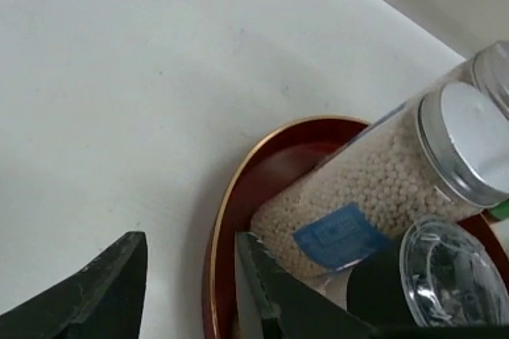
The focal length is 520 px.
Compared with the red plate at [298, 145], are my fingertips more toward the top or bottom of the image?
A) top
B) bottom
B
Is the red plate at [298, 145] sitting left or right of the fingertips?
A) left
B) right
B
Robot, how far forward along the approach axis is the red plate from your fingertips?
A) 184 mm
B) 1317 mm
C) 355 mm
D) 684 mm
A
